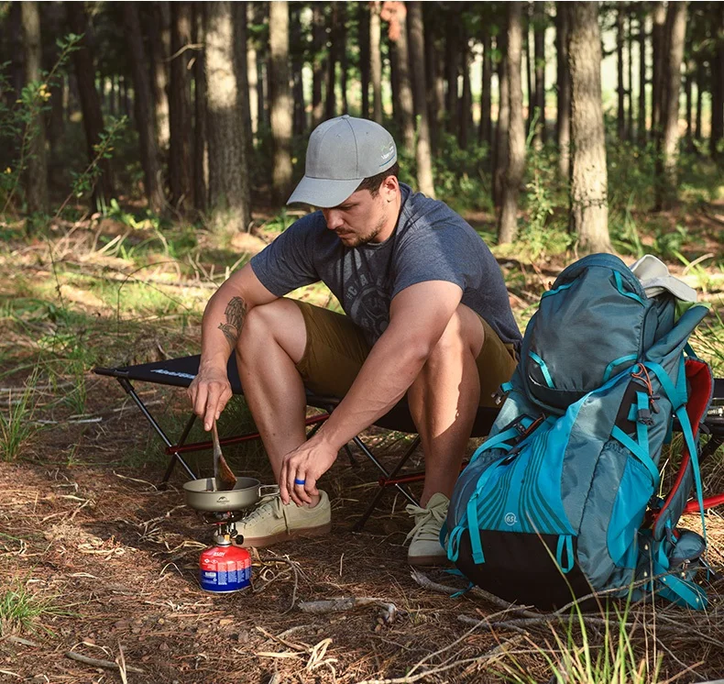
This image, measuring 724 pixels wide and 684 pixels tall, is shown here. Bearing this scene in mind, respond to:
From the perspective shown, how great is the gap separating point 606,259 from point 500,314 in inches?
27.0

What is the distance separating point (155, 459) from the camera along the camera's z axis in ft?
13.8

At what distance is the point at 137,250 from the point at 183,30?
7622mm

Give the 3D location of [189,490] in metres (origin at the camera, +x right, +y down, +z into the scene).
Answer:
(-0.51, 0.44, 2.83)

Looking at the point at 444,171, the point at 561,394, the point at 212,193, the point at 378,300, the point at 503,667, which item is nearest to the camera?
the point at 503,667

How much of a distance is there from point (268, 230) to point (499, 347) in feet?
26.0

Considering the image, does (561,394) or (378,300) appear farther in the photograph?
(378,300)

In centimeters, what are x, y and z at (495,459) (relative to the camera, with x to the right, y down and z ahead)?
(38, 34, 276)

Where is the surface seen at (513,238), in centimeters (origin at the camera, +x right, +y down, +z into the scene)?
(163, -111, 1028)

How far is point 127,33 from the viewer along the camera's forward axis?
648 inches

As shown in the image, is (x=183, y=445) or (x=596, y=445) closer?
(x=596, y=445)

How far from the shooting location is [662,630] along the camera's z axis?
2395mm

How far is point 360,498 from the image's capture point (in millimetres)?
3756

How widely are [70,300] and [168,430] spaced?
2719mm

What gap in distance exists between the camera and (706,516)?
329 centimetres

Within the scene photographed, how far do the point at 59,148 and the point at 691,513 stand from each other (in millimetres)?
24472

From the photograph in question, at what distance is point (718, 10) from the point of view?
2075 cm

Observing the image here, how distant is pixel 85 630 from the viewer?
2557 mm

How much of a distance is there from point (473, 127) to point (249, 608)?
3867 cm

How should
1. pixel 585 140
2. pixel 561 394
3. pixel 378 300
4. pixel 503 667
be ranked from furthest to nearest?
pixel 585 140 > pixel 378 300 > pixel 561 394 > pixel 503 667

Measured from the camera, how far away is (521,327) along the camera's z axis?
5.95 metres

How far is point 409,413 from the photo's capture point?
3.28m

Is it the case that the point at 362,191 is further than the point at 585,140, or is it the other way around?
the point at 585,140
